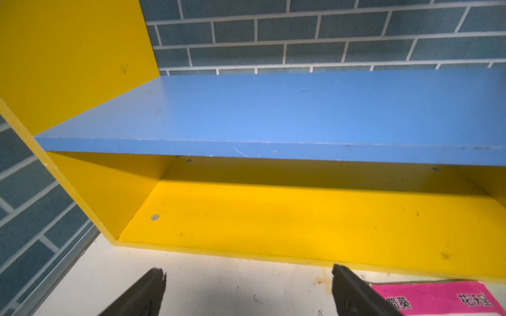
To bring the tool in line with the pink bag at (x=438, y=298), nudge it right.
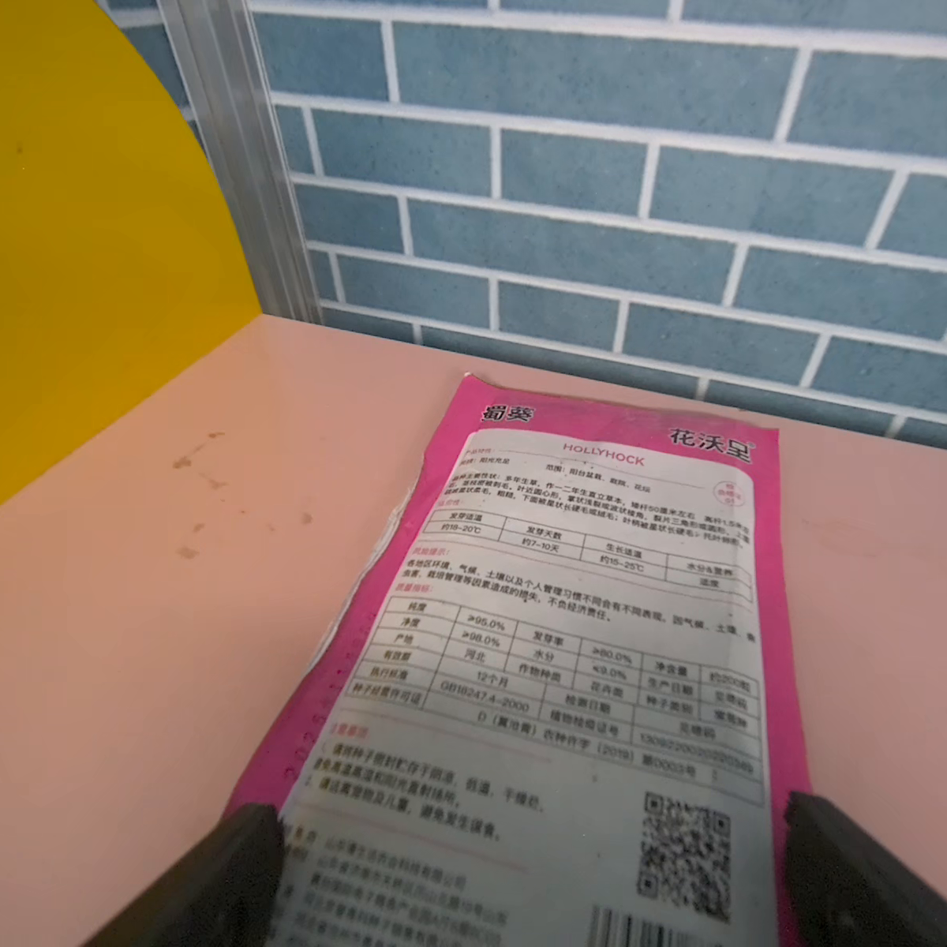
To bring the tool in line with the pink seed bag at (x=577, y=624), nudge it right.
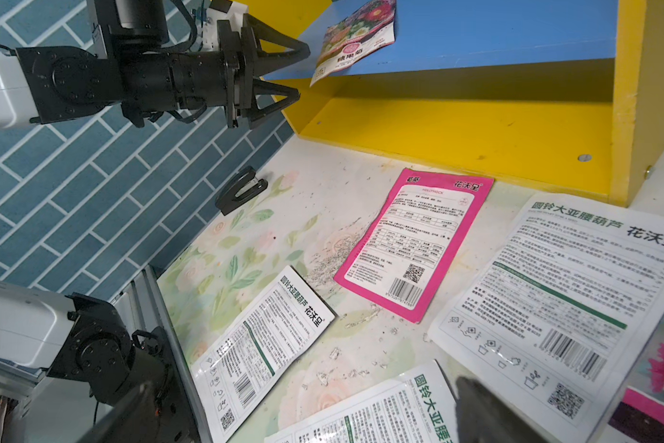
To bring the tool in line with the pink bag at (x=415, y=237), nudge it right.
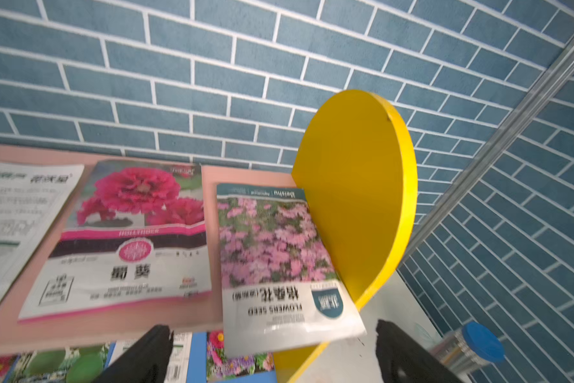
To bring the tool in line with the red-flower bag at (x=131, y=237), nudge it left.
